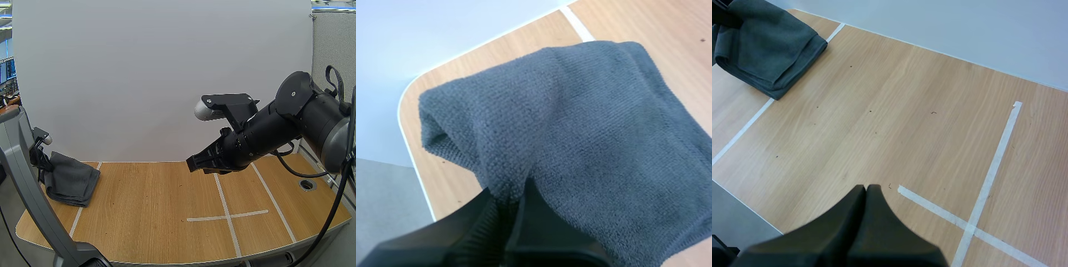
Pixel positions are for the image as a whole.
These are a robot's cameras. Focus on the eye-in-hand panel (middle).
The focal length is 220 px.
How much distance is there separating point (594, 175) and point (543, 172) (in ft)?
0.133

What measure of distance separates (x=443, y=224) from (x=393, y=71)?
20.3 centimetres

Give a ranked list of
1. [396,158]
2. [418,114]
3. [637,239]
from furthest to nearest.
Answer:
1. [396,158]
2. [418,114]
3. [637,239]

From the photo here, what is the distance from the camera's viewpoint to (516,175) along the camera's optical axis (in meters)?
0.112

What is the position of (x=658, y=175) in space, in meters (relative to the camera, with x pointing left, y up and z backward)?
(-0.095, -0.034, -0.169)

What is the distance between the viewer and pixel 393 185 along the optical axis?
0.890m

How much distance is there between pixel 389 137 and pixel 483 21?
21.6 cm

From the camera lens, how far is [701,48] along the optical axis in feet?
0.746

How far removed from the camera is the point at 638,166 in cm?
16.8

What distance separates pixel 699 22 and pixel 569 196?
246mm

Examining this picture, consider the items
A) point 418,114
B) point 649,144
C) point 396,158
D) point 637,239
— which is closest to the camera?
point 637,239

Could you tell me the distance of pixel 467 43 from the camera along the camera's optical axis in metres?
0.230

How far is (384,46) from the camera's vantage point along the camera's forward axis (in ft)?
0.596

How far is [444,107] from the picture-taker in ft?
0.370

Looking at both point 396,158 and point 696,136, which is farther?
point 396,158

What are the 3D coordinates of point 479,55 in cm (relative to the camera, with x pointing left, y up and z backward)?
(6.5, 8.5, -23.9)

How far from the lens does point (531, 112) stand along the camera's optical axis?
0.406ft

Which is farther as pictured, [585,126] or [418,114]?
[418,114]

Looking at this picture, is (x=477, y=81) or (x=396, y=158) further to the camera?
(x=396, y=158)

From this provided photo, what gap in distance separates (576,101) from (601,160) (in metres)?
0.046

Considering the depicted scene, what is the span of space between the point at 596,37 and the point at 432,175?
0.736 feet

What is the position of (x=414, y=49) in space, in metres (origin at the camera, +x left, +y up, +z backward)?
(0.116, 0.078, -0.202)

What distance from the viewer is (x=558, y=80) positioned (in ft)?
0.487
